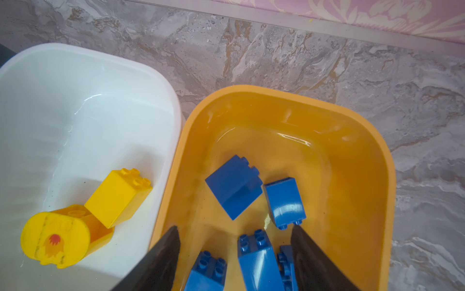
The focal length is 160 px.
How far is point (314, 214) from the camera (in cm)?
17.7
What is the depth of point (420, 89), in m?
0.20
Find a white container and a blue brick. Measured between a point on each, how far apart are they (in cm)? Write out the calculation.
White container: pixel (91, 111), depth ≈ 19.3 cm
Blue brick: pixel (235, 183), depth ≈ 15.1 cm
Difference in the image plane ≈ 18.3 cm
Depth difference = 19.3 - 15.1 = 4.2 cm
Total distance = √(difference in the image plane² + depth difference²) = √(18.3² + 4.2²) = 18.8 cm
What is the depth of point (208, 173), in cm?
18.1
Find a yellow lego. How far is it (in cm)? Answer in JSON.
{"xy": [113, 203], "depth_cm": 15.0}
